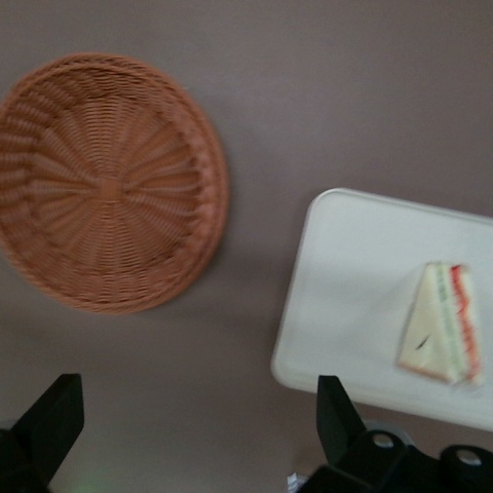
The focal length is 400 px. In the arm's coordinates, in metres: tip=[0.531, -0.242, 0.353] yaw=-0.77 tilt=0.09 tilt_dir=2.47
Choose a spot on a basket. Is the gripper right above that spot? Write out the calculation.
Basket: pixel (105, 177)
Where the gripper would land: (245, 245)
Offset right in the picture ~ -0.171 m
Offset up in the picture ~ 0.087 m
Picture right, in the arm's axes = (cos(yaw), sin(yaw)) = (cos(-0.77), sin(-0.77)) = (0.718, -0.696)
Picture up, in the arm's axes = (-sin(yaw), cos(yaw)) = (0.696, 0.718)
Move = offset right * picture right + offset up * picture up = -0.171 * (0.718, -0.696) + 0.087 * (0.696, 0.718) = (-0.062, 0.181) m
Goal = tip + move = (0.531, -0.242) + (-0.062, 0.181) = (0.469, -0.061) m
Length of the move = sqrt((-0.062)**2 + 0.181**2) = 0.191 m
Lined up (within 0.02 m)? 0.191 >= 0.02, so no
